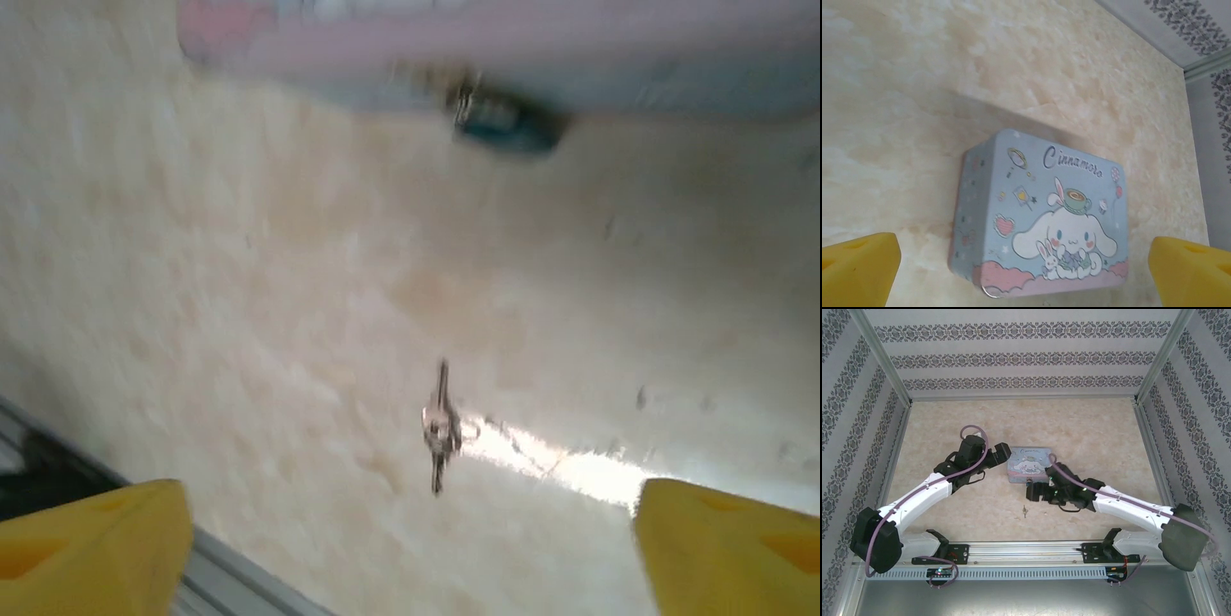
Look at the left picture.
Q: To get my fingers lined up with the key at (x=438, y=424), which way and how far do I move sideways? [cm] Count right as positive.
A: +1.1
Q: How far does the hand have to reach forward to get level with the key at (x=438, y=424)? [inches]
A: 3.7
